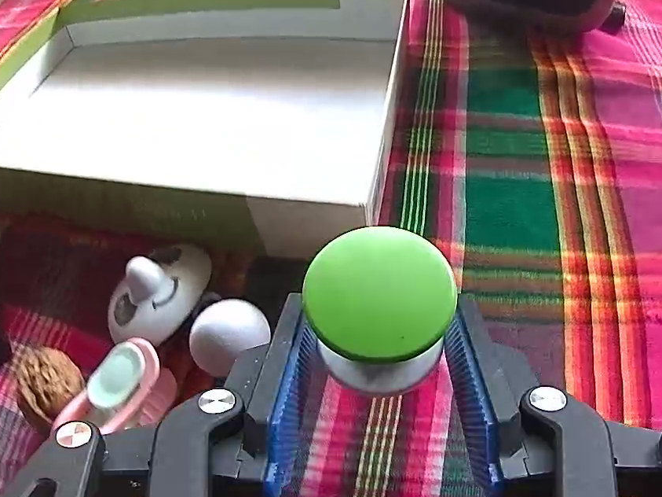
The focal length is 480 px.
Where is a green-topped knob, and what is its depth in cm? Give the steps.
Position in the image: (380, 289)
Endpoints: (304, 282), (444, 332)
Span in the image = sqrt((444 - 304)**2 + (332 - 282)**2) = 149 px
Actual span ~ 3.2 cm
Distance from the camera = focal length * actual span / span in the image = 480 * 3.2 / 149 = 10.3 cm
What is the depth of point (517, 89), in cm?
23.6
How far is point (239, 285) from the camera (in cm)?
16.8
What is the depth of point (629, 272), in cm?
16.3
